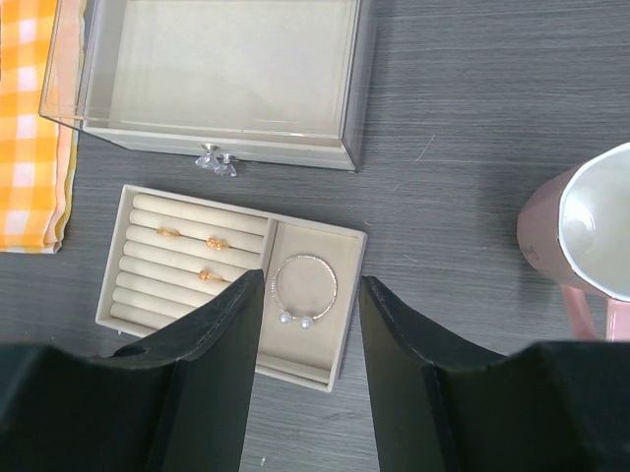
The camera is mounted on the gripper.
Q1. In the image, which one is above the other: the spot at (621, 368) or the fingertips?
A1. the fingertips

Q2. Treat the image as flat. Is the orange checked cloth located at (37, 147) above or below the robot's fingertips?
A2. above

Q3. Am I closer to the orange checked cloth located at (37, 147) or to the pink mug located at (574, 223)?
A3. the pink mug

